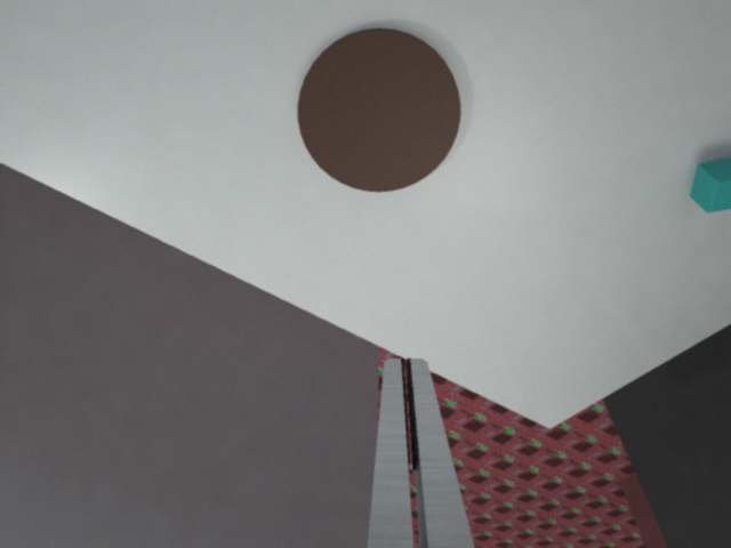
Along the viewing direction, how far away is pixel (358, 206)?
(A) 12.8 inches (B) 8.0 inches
(A)
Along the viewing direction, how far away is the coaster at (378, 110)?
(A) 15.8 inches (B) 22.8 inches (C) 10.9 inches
(C)
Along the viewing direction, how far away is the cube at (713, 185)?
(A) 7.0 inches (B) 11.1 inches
(B)
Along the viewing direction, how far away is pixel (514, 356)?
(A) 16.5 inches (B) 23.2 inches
(A)
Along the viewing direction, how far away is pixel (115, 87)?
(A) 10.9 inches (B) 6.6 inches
(A)
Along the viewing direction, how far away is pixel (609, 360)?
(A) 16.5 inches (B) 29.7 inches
(A)
